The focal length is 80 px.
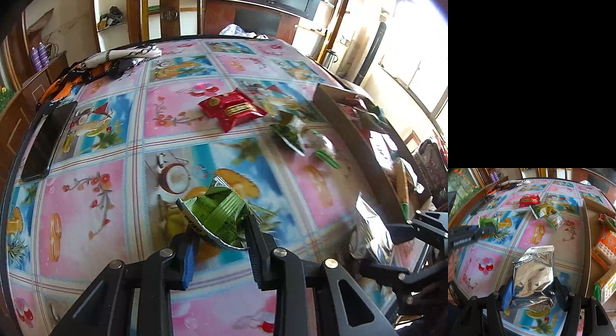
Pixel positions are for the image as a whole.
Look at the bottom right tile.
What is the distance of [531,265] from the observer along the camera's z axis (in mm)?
109

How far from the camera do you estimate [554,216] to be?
0.165 m

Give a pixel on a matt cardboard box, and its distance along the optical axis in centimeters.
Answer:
(588,245), 11.9 centimeters

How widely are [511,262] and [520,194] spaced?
1.013ft

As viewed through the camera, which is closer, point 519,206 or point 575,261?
point 575,261

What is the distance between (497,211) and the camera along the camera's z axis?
0.805 feet

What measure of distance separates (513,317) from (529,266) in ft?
0.336

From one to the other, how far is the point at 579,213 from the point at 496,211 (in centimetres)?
28.4

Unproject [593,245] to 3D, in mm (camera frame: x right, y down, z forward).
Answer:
(136, -17, 136)

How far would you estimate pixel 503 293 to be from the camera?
0.236ft

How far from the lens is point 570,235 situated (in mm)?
159

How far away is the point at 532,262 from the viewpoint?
11.1cm

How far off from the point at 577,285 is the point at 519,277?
101mm

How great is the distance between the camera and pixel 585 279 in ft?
0.319

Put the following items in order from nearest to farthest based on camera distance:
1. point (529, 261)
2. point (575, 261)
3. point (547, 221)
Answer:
point (529, 261) → point (575, 261) → point (547, 221)

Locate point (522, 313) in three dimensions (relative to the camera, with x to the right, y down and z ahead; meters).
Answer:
(-0.017, 0.107, 0.108)

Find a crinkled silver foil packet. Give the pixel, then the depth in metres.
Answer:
[534, 271], 0.104 metres

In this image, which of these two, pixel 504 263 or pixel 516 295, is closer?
pixel 516 295

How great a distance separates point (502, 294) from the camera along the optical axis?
0.071m
